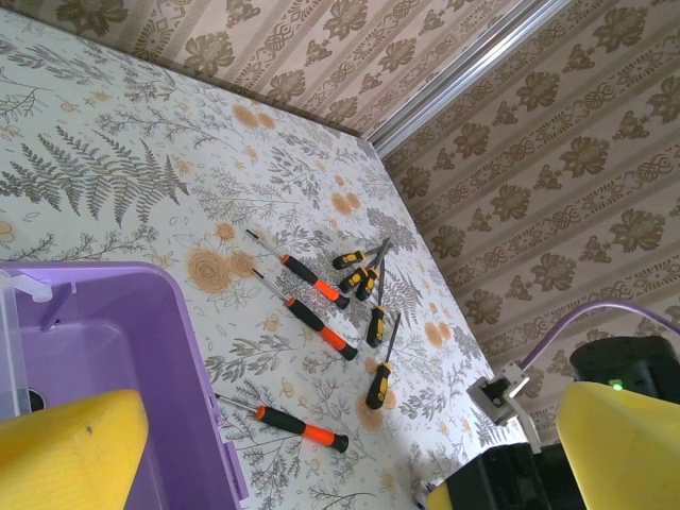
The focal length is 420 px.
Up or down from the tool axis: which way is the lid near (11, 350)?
down
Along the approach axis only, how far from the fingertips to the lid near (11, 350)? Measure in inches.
approximately 2.3 inches
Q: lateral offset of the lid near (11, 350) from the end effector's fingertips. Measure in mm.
left 133 millimeters
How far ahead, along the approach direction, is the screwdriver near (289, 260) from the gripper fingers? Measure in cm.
approximately 33.7 centimeters
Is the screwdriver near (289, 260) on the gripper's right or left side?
left
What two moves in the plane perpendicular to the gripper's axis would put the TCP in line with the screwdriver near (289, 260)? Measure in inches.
left 2.5 inches, down 5.2 inches
